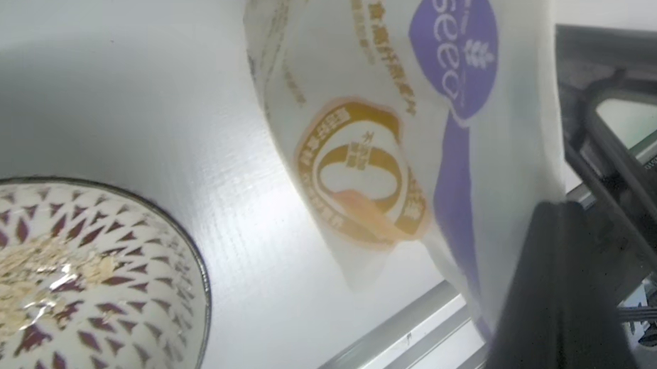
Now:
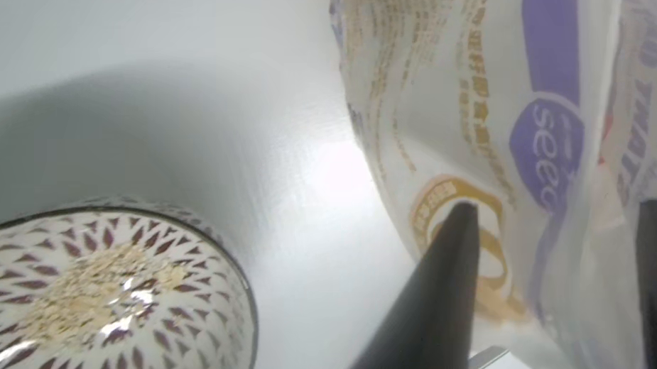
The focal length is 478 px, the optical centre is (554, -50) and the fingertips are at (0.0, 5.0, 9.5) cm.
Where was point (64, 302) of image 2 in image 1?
out of view
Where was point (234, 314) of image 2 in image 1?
[179, 295]
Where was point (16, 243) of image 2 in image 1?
out of view
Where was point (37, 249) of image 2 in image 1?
out of view
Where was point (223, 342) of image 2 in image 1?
[166, 329]
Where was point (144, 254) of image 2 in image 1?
[66, 247]
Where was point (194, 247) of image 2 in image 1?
[127, 233]
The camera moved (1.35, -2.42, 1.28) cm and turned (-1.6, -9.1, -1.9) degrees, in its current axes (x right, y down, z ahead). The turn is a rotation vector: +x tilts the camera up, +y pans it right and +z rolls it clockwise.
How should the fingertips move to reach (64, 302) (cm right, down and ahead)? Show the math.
Match in image 1: out of view, so can't triangulate
Depth ≈ 18.9 cm
Right of the camera ≈ -19.5 cm
Down from the camera ≈ 13.1 cm
From the fingertips = (right, down, depth) - fingertips = (-19.5, 13.1, 18.9) - (0.0, 5.0, 9.5) = (-19.5, 8.1, 9.4) cm
Between the fingers? no
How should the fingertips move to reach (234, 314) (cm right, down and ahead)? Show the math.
Match in image 1: (179, 295)
Lens distortion: small
Corrected for the turn = (179, 295) rotated by (1.6, 9.1, 1.9) degrees = (285, 232)
Shift in y = 232 - 314 = -82 px
Pixels from centre = 232 - (-50) = 282 px
Depth = (focal length * move down - pixels from centre * move ahead) / shift = (478 * (-2.42) - 282 * 1.28) / (-82) = (-1156.76 - 360.96) / (-82) = -1517.72 / (-82) = 18.5 cm
Right of the camera ≈ -12.4 cm
Down from the camera ≈ 13.3 cm
From the fingertips = (right, down, depth) - fingertips = (-12.4, 13.3, 18.5) - (0.0, 5.0, 9.5) = (-12.4, 8.3, 9.0) cm
Between the fingers? no
